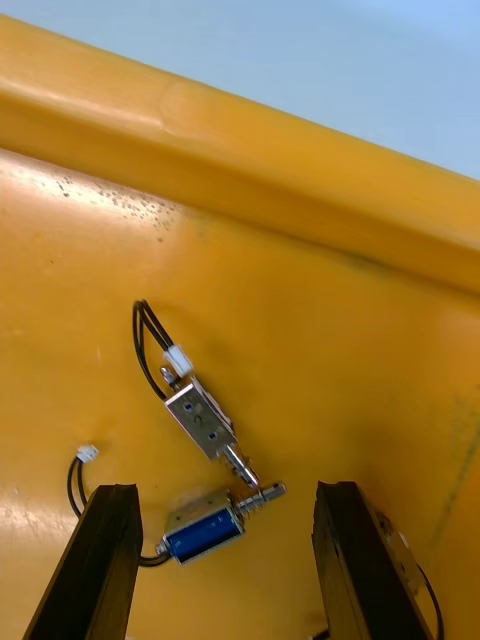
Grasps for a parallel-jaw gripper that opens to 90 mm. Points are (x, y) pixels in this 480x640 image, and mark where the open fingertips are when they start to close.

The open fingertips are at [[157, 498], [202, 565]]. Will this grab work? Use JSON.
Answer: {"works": true}

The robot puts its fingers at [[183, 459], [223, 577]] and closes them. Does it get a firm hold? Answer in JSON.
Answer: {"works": true}

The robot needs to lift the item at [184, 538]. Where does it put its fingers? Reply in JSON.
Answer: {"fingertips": [[184, 483], [226, 553]]}

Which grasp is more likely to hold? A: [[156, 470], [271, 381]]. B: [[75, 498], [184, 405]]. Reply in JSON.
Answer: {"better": "A", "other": "finger_hits_object"}

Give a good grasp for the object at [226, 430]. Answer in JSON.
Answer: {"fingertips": [[170, 445], [246, 396]]}

